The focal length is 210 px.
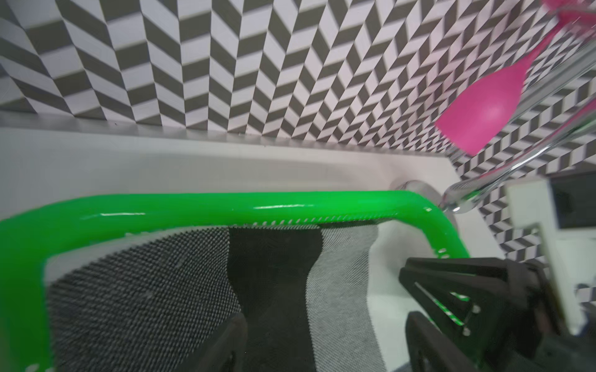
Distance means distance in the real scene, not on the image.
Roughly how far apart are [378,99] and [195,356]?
0.381 metres

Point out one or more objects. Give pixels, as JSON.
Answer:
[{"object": "rumpled cloth", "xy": [145, 290]}]

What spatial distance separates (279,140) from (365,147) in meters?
0.203

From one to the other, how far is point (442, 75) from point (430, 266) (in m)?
0.312

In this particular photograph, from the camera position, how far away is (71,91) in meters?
0.206

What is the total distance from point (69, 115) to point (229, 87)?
171 mm

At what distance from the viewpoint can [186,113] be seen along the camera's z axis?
264 mm

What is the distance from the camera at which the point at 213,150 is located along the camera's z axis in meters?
0.288

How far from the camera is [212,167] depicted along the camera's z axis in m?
0.277

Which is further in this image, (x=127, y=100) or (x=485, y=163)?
(x=485, y=163)

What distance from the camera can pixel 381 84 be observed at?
12.79 inches

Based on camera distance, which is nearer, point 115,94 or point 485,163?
point 115,94

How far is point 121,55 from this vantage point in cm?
19.4

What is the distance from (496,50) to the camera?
33.6cm

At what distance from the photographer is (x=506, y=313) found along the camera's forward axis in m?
0.141

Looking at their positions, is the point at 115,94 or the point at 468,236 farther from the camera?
the point at 468,236

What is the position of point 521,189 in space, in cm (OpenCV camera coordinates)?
(14.4, 0.0, 13.8)

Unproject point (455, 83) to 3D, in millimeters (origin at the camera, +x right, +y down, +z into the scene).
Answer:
(272, -180, 375)
